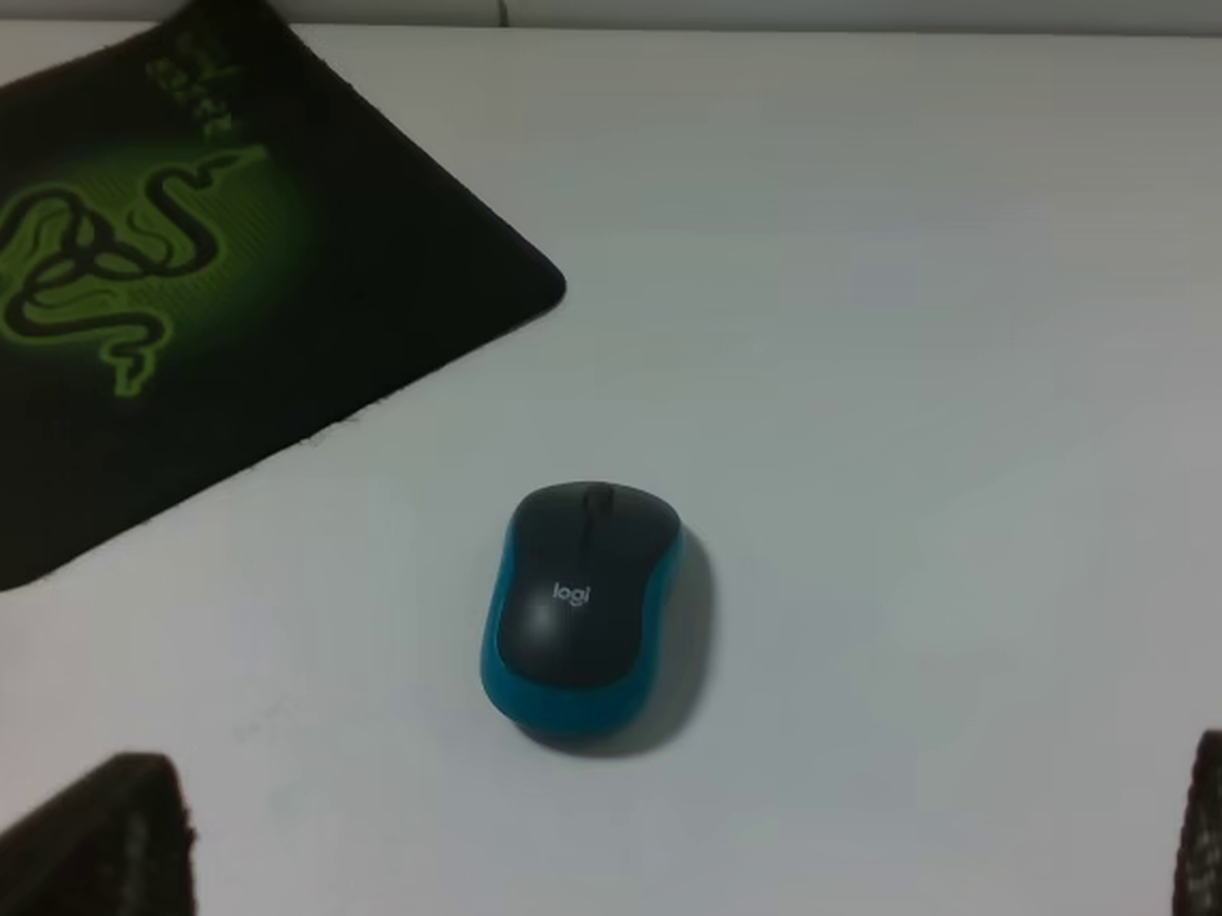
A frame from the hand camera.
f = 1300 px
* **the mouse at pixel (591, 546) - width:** 5.1 centimeters
